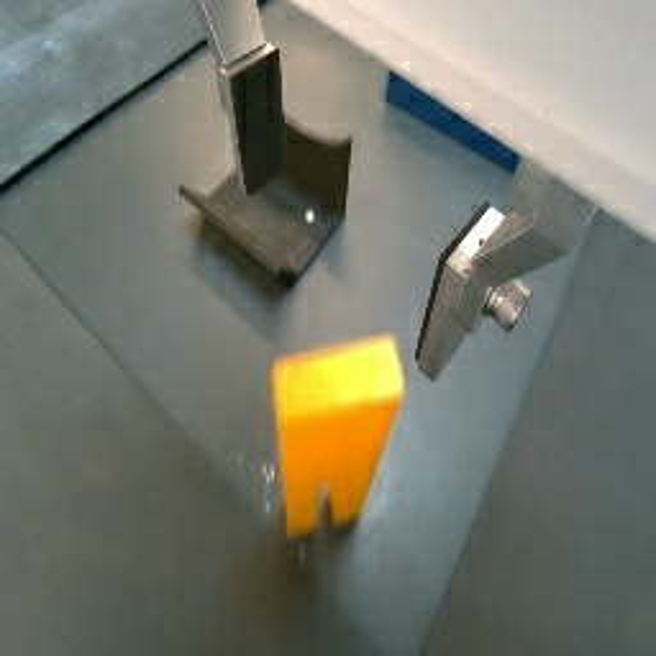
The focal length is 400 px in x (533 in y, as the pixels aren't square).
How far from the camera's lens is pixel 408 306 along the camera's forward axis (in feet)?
1.20

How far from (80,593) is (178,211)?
287mm

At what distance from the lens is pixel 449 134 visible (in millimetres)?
470

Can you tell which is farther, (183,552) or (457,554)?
(457,554)

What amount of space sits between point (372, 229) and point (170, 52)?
321mm

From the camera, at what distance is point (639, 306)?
0.31 m

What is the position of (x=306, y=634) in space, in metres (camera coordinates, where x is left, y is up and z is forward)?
(0.008, -0.134, 0.232)

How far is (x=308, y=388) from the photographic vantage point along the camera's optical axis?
0.16 metres

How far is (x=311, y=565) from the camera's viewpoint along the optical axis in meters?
0.27

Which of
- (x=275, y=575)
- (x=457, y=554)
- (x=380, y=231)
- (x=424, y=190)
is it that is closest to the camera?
(x=275, y=575)

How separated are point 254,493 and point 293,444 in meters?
0.13

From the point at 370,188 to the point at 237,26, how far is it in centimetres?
30.7

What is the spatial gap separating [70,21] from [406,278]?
42.3 cm

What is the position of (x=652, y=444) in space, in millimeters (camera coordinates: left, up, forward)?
(-198, -52, 237)

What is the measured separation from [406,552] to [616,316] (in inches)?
8.64

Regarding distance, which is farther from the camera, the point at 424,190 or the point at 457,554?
the point at 424,190

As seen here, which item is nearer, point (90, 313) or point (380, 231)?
point (90, 313)

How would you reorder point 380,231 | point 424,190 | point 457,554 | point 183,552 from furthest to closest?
1. point 424,190
2. point 380,231
3. point 457,554
4. point 183,552

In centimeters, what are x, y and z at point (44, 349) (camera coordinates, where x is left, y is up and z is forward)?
(20.2, -1.2, 29.0)

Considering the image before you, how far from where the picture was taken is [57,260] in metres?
0.37

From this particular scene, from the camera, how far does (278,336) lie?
0.35 meters

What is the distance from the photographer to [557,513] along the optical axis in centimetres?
24.8

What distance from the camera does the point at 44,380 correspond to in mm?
268
